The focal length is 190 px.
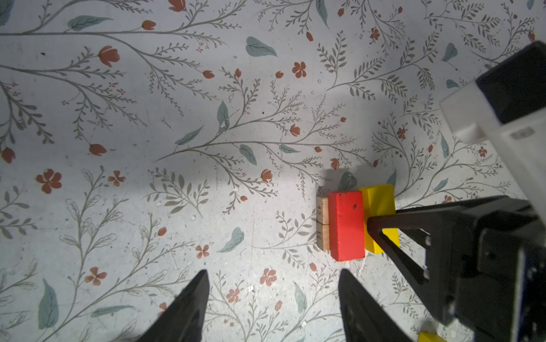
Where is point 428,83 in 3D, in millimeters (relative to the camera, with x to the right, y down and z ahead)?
(197, -104, 244)

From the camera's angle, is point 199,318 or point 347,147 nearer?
point 199,318

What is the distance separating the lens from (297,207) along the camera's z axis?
0.20 meters

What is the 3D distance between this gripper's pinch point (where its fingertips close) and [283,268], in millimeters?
109

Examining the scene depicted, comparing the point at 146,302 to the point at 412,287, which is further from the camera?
the point at 146,302

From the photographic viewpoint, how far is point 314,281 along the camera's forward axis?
0.20 meters

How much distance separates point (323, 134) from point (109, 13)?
217 millimetres

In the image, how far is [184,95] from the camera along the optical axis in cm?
17.6

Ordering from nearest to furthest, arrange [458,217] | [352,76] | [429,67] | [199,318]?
[199,318] < [458,217] < [352,76] < [429,67]

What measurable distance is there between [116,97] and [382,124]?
269 millimetres

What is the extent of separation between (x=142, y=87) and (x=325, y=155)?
0.18 meters

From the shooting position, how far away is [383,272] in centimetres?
22.2

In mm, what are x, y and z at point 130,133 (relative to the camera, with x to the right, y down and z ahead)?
(-123, -30, 165)

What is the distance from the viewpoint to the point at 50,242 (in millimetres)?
150

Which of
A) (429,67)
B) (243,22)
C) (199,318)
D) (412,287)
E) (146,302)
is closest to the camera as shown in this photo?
(199,318)

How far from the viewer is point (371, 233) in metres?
0.18

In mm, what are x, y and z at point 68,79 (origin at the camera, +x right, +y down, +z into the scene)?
(-166, -69, 155)

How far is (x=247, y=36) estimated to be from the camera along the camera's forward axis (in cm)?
19.1

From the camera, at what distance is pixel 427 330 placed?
23.5 centimetres

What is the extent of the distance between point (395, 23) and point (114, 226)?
35.9 cm

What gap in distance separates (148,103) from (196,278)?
15.0 centimetres

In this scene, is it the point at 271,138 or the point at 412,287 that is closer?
the point at 412,287

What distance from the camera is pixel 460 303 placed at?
11.0cm

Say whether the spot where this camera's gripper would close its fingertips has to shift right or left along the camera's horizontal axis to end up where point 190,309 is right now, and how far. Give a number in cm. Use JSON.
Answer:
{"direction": "left", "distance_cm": 3.1}

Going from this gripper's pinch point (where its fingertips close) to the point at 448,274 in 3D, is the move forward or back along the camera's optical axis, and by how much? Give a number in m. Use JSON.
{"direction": "forward", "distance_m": 0.019}

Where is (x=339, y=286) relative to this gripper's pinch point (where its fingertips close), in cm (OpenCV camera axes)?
(3.3, 0.2, 0.0)

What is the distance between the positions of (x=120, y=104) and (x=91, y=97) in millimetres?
21
